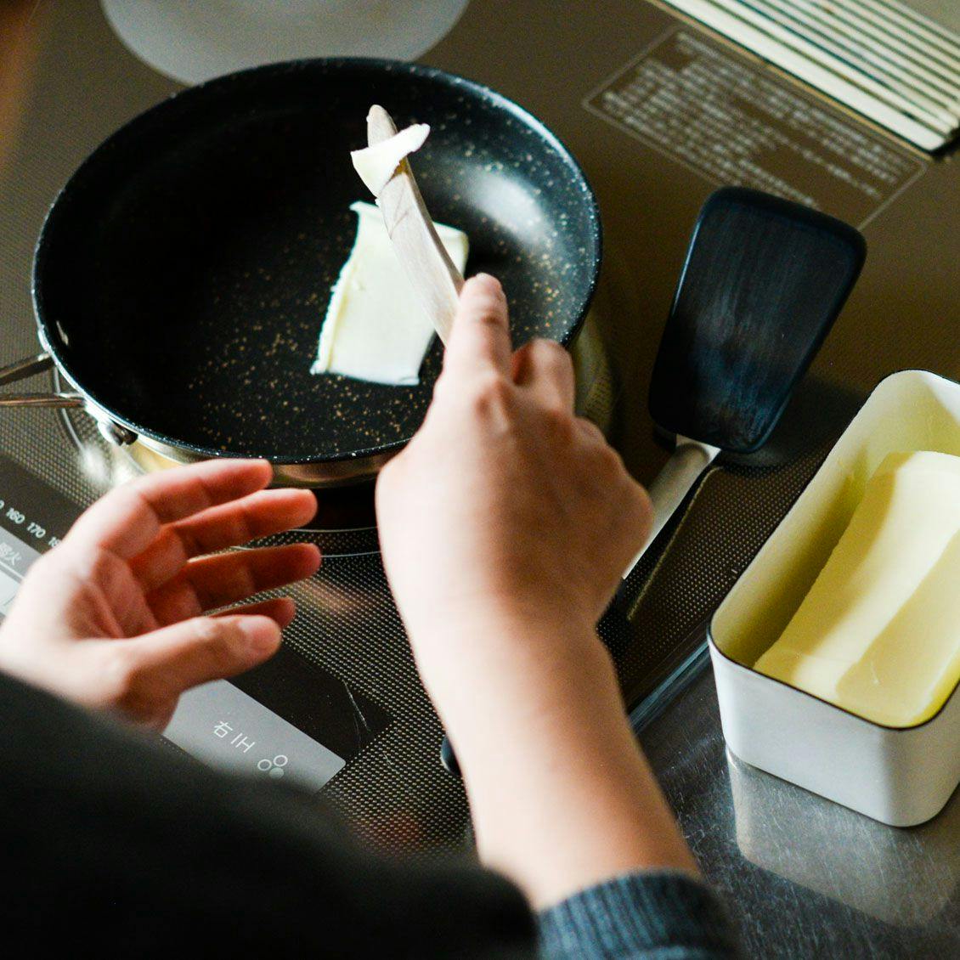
Width-wise, the pan rim comes in at 22.3 cm.
The dark wooden spatula at (743, 331) lies at a distance from the pan rim at (296, 68) of about 24.6 cm.
From the look of it, the wooden butter knife is 60.1 cm from the camera.
Of the pan rim and the dark wooden spatula at (743, 331), the more remote from the camera is the pan rim.
